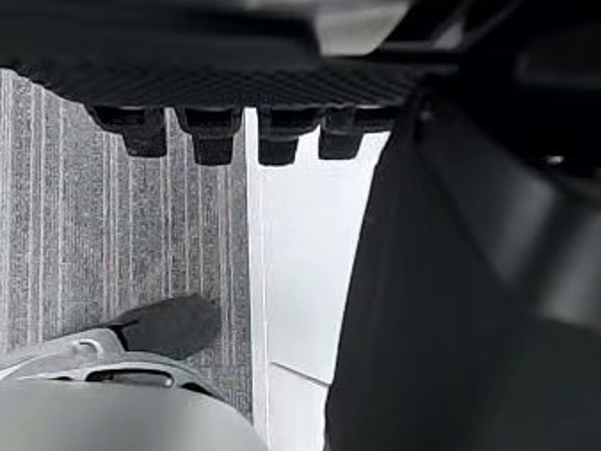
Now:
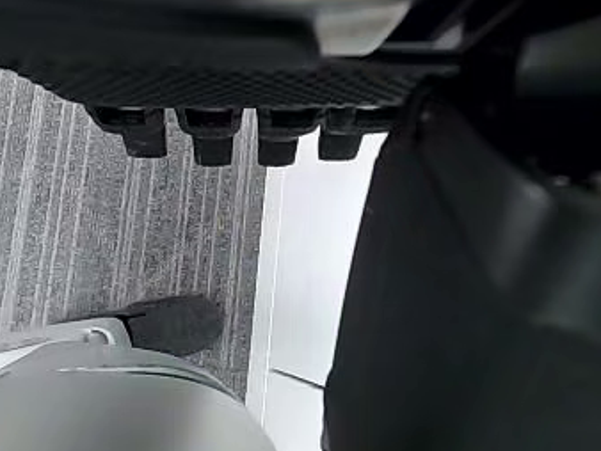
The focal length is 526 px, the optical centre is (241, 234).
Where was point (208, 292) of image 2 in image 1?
[202, 290]
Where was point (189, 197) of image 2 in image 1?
[171, 198]
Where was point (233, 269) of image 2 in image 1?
[224, 264]
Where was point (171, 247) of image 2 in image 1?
[159, 250]
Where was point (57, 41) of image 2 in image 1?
on the gripper
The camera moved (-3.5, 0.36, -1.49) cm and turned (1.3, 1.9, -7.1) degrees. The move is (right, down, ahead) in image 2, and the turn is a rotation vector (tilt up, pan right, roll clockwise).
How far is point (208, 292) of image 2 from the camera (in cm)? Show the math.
In image 1: (202, 290)
Lens distortion: small
Corrected for the turn = (202, 290) rotated by (-1.3, -1.9, 7.1) degrees = (177, 296)
Disparity in x = 177 - 208 = -31 px
Pixels from centre = 177 - 241 = -64 px
Depth = (focal length · move right - pixels from centre · move ahead) / disparity = (526 · (-3.5) - (-64) · (-1.49)) / (-31) = (-1841 - 95.36) / (-31) = -1936.36 / (-31) = 62.5 cm
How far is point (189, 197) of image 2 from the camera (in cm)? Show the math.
In image 1: (171, 198)
Lens distortion: small
Corrected for the turn = (171, 198) rotated by (-1.3, -1.9, 7.1) degrees = (158, 200)
Disparity in x = 158 - 189 = -31 px
Pixels from centre = 158 - 241 = -83 px
Depth = (focal length · move right - pixels from centre · move ahead) / disparity = (526 · (-3.5) - (-83) · (-1.49)) / (-31) = (-1841 - 123.67) / (-31) = -1964.67 / (-31) = 63.4 cm
